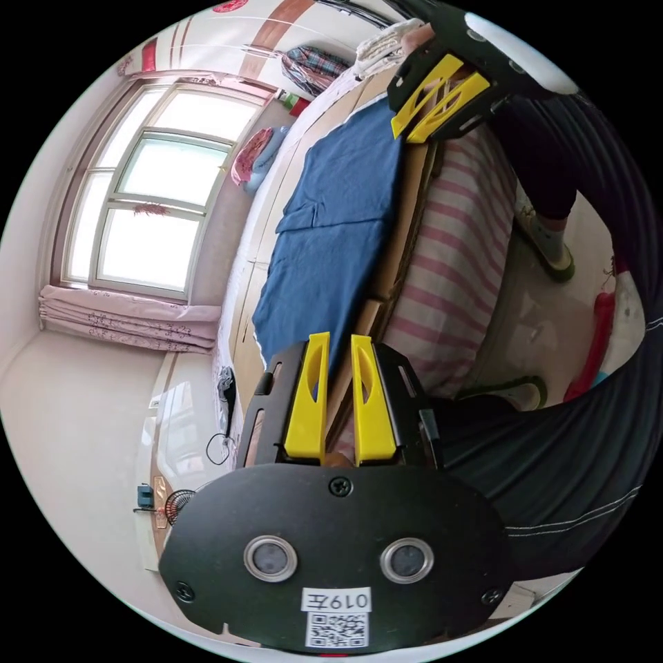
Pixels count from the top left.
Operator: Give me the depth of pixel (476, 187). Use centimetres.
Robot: 23.6 centimetres
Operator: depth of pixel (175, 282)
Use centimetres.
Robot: 278.3 centimetres
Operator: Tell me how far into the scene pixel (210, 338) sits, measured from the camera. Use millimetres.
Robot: 2905 millimetres
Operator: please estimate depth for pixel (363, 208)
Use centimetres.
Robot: 29.1 centimetres
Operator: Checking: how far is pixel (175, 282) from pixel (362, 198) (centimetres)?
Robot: 392.0 centimetres
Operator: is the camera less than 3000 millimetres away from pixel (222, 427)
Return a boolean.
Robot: true
